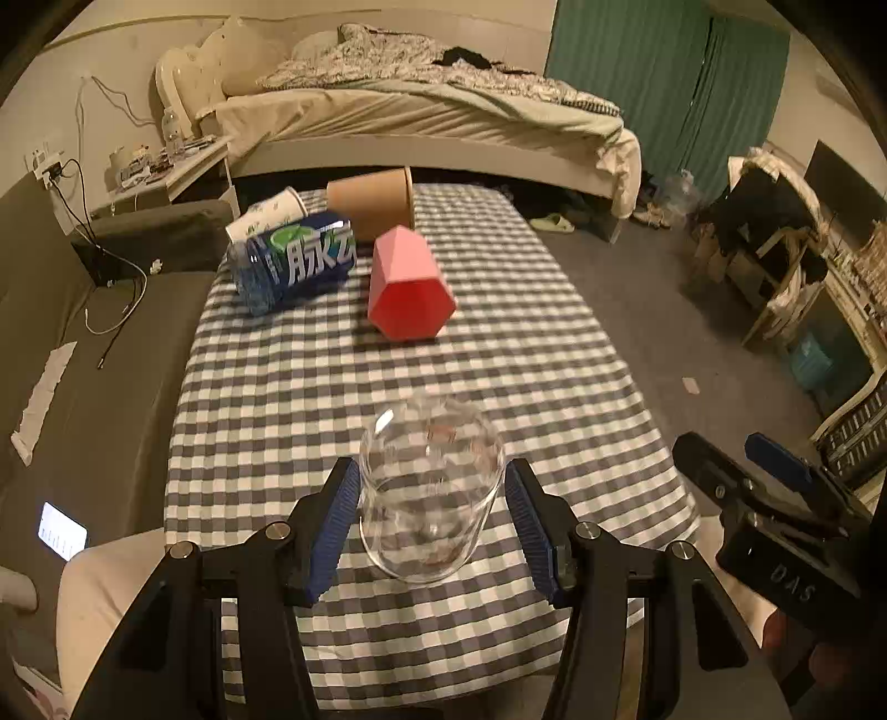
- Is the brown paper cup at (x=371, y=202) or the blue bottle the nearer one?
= blue bottle
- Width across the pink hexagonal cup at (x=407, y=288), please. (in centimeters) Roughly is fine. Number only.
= 6
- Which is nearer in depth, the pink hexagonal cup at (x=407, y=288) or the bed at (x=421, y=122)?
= pink hexagonal cup
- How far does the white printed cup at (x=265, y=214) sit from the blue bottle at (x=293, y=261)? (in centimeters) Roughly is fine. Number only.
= 9
